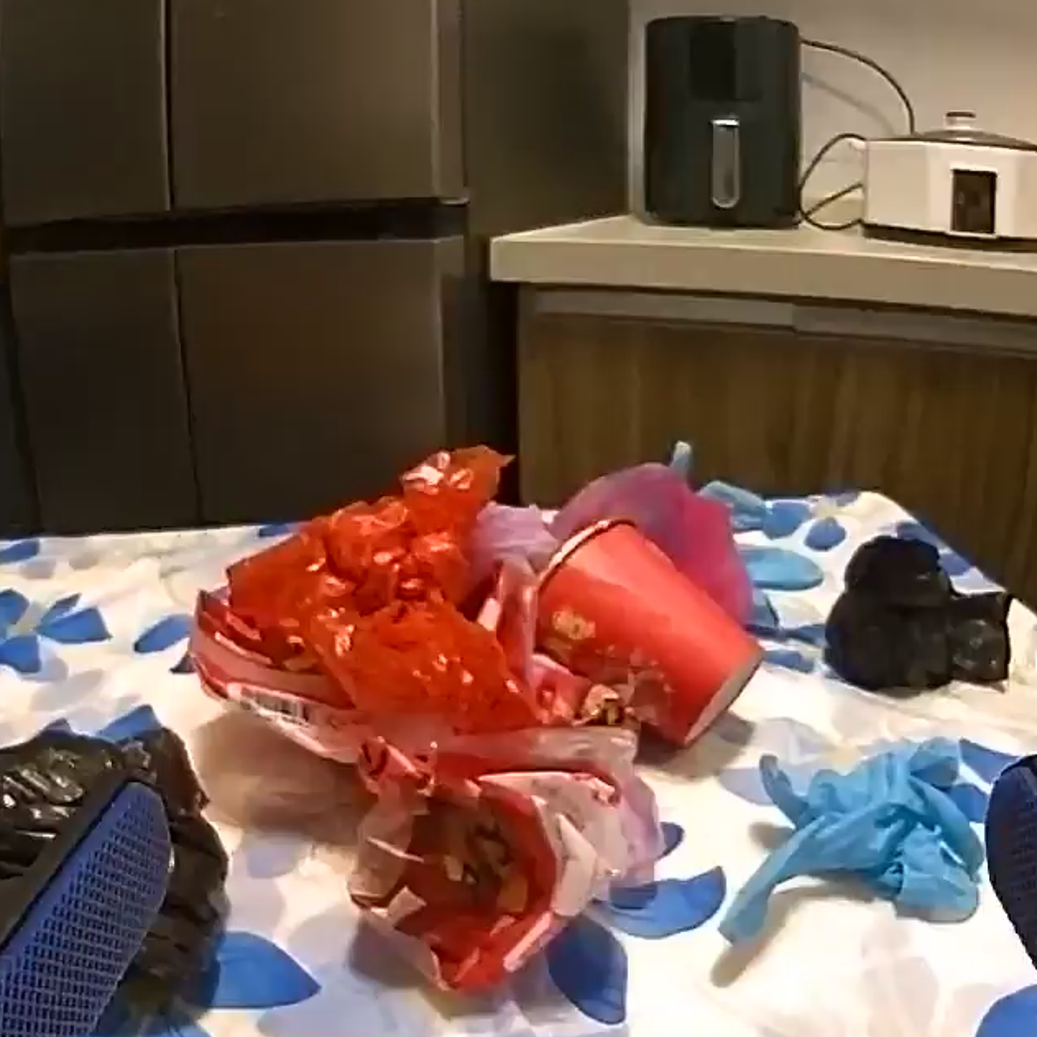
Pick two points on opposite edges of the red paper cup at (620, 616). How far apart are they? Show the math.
Real span ≈ 8.9 cm
Endpoints: (552, 558), (726, 706)
Span in pixels = √((726 - 552)² + (706 - 558)²) = 228 px
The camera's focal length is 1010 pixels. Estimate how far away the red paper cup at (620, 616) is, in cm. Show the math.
Depth = focal length · real span / span in pixels = 1010 · 8.9 / 228 = 39.4 cm
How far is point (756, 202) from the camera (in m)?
1.278
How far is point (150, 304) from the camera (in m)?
1.134
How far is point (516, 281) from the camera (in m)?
1.095
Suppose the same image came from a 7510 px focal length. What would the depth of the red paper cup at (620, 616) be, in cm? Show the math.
Depth = focal length · real span / span in pixels = 7510 · 8.9 / 228 = 293.2 cm
